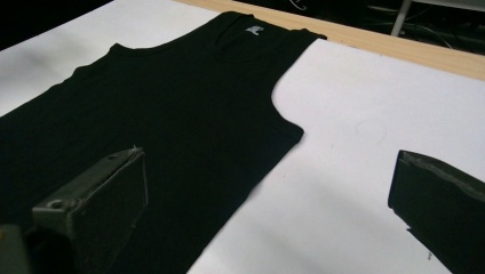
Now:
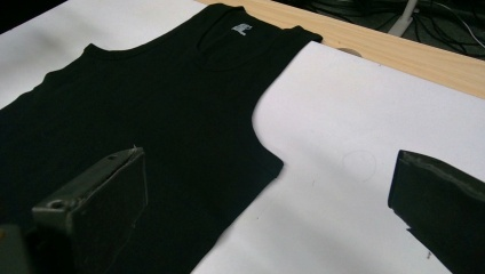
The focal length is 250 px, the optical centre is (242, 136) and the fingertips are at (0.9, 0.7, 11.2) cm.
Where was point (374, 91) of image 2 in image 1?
[378, 75]
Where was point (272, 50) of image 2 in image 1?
[284, 46]
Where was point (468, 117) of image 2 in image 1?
[464, 93]
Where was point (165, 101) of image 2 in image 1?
[189, 86]
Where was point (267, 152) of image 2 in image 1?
[289, 123]
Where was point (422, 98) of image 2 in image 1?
[421, 79]
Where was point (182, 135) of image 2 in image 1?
[208, 112]
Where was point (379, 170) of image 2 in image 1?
[389, 135]
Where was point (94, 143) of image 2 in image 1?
[125, 121]
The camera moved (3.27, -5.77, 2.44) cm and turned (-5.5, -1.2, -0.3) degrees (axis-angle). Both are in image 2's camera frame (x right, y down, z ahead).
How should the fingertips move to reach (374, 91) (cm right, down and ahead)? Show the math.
Match in image 1: (378, 75)
Lens distortion: small
Without the rotation = (378, 75) rotated by (5.5, 1.2, 0.3) degrees = (389, 49)
Disparity in y = 49 - 91 = -42 px
Pixels from centre = 49 - 136 = -87 px
Depth = (focal length * move down - pixels from centre * move ahead) / disparity = (250 * (-5.77) - (-87) * 2.44) / (-42) = (-1442.5 - (-212.28)) / (-42) = -1230.22 / (-42) = 29.3 cm
Right of the camera ≈ 15.7 cm
Down from the camera ≈ -5.3 cm
Offset = (right, down, depth) - fingertips = (15.7, -5.3, 29.3) - (0.9, 0.7, 11.2) = (14.8, -6.0, 18.1) cm
Between the fingers? no
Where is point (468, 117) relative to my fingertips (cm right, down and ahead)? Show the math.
Match in image 1: (464, 93)
Lens distortion: small
Without the rotation = (464, 93) rotated by (5.5, 1.2, 0.3) degrees = (479, 68)
Disparity in y = 68 - 117 = -49 px
Pixels from centre = 68 - 136 = -68 px
Depth = (focal length * move down - pixels from centre * move ahead) / disparity = (250 * (-5.77) - (-68) * 2.44) / (-49) = (-1442.5 - (-165.92)) / (-49) = -1276.58 / (-49) = 26.1 cm
Right of the camera ≈ 23.9 cm
Down from the camera ≈ -2.1 cm
Offset = (right, down, depth) - fingertips = (23.9, -2.1, 26.1) - (0.9, 0.7, 11.2) = (23.0, -2.8, 14.9) cm
Between the fingers? no
